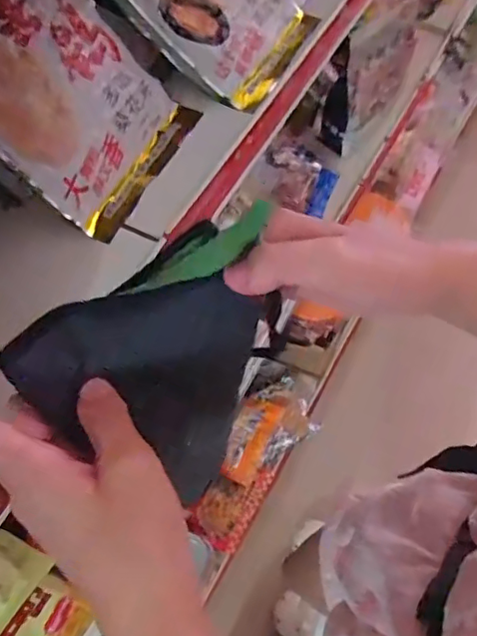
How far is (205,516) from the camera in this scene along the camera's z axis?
1101mm

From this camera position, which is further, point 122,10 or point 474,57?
point 474,57

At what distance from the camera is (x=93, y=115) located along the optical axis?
1.787 ft

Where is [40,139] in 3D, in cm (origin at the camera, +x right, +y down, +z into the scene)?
(-18.0, -16.0, 51.1)

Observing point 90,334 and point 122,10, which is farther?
point 122,10

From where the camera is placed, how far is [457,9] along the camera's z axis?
1.246m

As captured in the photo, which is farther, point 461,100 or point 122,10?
point 461,100

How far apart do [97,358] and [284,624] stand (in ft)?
3.801

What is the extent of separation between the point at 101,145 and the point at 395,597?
0.466 m

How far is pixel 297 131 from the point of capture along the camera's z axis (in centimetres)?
106.2

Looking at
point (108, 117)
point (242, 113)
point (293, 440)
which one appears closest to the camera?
point (108, 117)

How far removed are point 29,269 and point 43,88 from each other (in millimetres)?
167

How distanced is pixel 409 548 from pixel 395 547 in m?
0.012

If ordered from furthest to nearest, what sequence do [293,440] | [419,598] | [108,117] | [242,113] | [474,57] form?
1. [474,57]
2. [293,440]
3. [242,113]
4. [108,117]
5. [419,598]

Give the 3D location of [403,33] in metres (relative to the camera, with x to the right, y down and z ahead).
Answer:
(0.259, -0.446, 0.908)

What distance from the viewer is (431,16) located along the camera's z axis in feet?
4.045

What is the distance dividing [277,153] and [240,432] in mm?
555

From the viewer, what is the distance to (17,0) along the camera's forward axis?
49.4 cm

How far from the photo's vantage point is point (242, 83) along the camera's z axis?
0.616m

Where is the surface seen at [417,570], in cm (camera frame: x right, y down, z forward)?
(12.2, 17.3, 37.1)

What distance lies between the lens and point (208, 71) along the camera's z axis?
60.5 centimetres

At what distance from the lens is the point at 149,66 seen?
2.047 feet

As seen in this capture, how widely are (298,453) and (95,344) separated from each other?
1.016 meters
